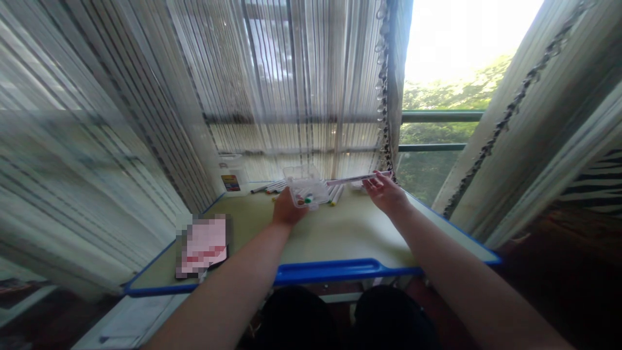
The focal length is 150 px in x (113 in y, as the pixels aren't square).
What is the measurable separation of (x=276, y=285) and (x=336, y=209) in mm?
257

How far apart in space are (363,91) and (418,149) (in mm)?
368

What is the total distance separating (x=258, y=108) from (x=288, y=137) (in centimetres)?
12.8

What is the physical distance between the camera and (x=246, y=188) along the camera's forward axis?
52.0 centimetres

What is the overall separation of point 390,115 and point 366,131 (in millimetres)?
109

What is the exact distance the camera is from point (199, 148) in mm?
410

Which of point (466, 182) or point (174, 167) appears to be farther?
point (466, 182)

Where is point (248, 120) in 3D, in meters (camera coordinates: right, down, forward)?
(-0.202, -0.219, 0.452)

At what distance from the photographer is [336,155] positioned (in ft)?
1.834

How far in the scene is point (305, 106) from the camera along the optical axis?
42.8 cm

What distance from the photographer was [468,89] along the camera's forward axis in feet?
14.592

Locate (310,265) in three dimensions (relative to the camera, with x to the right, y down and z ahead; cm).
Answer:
(-1.2, 20.8, 26.6)

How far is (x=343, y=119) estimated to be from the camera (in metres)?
0.479

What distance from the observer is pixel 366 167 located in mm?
613

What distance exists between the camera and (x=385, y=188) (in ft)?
1.076

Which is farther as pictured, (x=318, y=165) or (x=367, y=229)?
(x=318, y=165)

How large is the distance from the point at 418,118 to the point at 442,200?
0.456 metres

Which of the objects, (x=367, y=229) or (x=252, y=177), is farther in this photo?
(x=252, y=177)

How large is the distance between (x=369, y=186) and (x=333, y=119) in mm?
299

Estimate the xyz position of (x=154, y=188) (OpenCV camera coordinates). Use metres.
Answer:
(-0.573, 0.059, 0.540)

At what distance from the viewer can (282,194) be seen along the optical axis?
1.162 feet
